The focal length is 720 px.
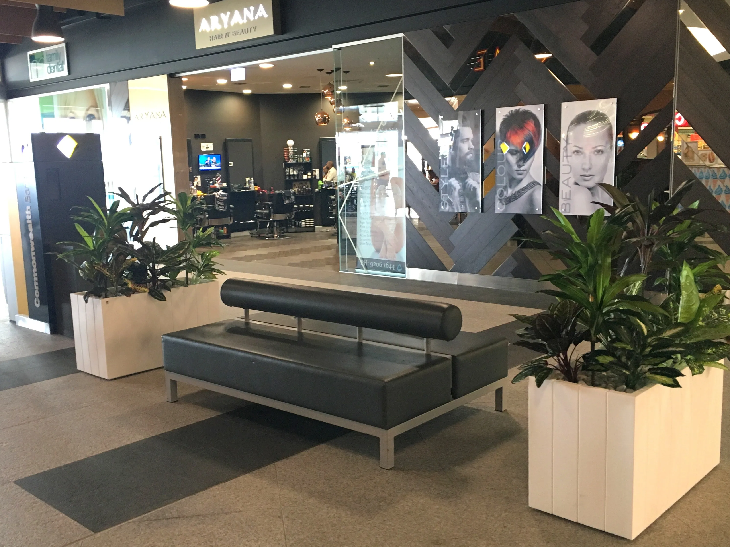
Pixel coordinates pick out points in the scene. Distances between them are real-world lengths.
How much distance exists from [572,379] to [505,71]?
17.3 feet

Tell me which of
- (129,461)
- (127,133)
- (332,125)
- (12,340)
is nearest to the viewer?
(129,461)

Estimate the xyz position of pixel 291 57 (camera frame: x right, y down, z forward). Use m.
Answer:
(-0.94, -2.77, 9.18)

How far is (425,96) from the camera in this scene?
8.12 metres

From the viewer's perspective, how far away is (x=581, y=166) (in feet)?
22.6

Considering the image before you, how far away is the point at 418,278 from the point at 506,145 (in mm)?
1913

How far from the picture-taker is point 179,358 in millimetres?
4195

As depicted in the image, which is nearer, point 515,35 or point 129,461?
point 129,461

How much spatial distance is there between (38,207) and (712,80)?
616 cm

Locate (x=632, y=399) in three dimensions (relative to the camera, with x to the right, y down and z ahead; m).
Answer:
(0.95, 0.45, 2.56)

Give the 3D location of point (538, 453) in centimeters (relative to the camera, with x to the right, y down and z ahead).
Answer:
(69, 71, 284)

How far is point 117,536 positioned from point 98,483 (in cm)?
58

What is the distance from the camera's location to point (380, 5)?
7934 millimetres

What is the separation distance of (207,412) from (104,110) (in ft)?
29.1

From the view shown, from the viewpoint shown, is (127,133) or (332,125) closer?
(127,133)

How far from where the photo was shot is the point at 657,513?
2.80 metres

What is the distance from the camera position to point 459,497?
3.04 metres

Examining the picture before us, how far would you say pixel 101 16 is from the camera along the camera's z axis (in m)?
10.9

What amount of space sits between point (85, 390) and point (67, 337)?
199cm

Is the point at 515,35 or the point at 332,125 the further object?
the point at 332,125

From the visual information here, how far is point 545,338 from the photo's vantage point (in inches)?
110

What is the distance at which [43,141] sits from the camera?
6.55 meters

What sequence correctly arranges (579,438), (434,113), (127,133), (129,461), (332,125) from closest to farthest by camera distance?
1. (579,438)
2. (129,461)
3. (434,113)
4. (127,133)
5. (332,125)
